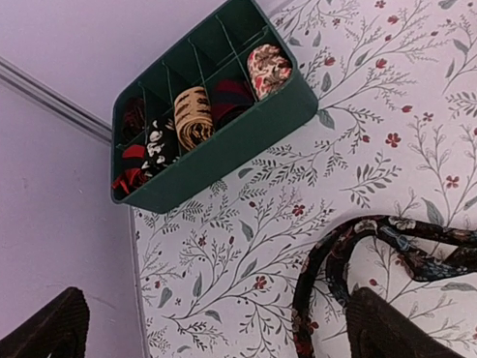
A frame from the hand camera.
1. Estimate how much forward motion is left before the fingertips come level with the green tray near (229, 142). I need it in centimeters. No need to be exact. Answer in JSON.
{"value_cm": 28}
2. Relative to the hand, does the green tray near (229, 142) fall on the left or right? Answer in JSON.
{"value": "right"}
